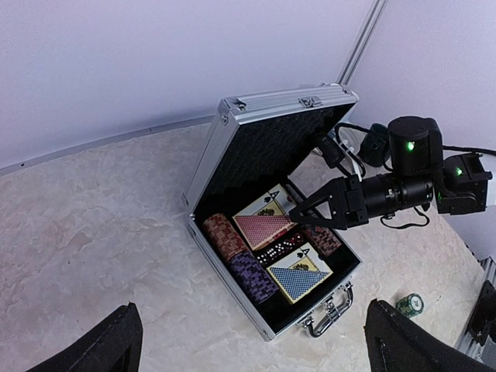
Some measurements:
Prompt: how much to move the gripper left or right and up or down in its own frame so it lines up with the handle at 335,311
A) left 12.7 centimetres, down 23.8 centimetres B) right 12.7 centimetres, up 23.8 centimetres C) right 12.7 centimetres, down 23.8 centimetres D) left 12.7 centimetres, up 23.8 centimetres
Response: C

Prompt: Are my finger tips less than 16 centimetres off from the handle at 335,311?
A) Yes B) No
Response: B

